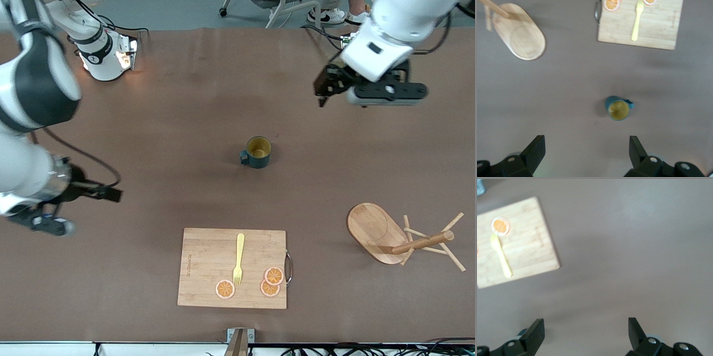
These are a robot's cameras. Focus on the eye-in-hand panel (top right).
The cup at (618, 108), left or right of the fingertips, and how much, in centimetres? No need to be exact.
Probably 10 centimetres to the right.
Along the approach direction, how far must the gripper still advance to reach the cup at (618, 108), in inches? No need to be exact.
Looks like 16 inches.
